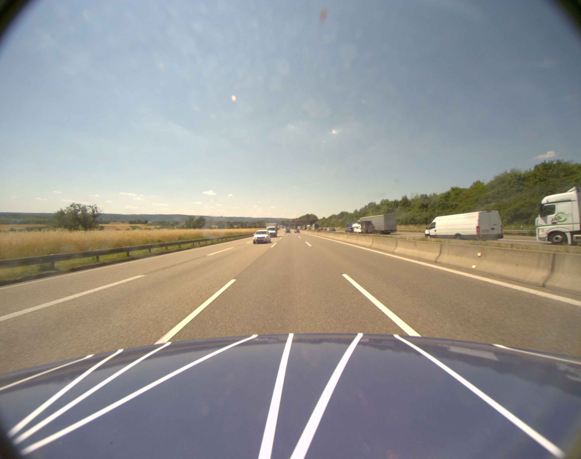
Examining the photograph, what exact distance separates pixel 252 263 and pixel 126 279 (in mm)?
5074

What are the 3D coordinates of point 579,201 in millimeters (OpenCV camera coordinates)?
(18434, -1911, 13047)

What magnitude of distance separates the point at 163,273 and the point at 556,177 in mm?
55401

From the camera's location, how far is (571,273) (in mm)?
4354

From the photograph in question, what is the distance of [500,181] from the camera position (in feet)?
149

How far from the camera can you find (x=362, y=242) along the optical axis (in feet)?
56.9

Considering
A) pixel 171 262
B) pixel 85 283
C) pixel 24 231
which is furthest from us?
pixel 24 231

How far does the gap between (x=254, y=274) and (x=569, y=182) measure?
154ft

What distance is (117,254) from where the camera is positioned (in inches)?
458

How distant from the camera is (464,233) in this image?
17.3 m

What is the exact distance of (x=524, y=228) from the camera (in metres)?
29.6

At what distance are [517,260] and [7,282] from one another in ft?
53.1

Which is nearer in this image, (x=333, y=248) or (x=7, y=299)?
(x=7, y=299)

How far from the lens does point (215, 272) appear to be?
331 inches

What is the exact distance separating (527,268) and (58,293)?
1299 centimetres

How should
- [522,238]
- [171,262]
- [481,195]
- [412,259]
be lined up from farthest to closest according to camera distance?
[481,195], [522,238], [171,262], [412,259]

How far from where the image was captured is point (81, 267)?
9838 mm

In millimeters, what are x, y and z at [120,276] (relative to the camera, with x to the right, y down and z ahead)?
(-6940, 1823, 8267)

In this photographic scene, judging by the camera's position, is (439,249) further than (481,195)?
No

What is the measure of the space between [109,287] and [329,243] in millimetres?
17674

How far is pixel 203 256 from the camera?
1409cm

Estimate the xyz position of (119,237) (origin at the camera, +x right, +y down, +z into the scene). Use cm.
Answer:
(-1334, 42, 1577)

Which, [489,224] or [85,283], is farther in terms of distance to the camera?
[489,224]
